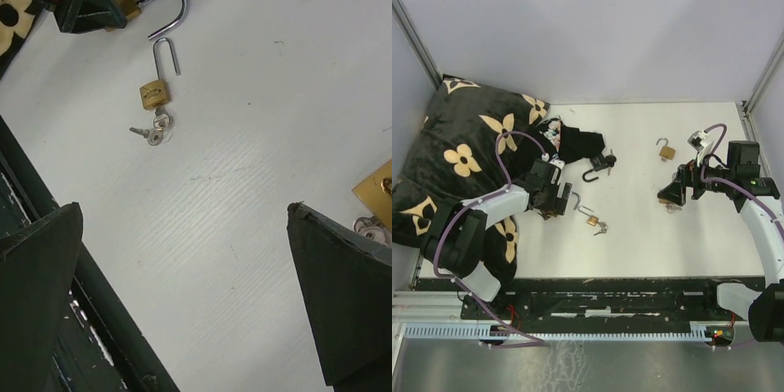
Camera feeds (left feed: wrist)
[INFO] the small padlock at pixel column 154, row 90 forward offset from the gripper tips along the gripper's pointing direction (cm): 23.9
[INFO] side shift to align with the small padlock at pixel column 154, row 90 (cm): 3.5 to the left
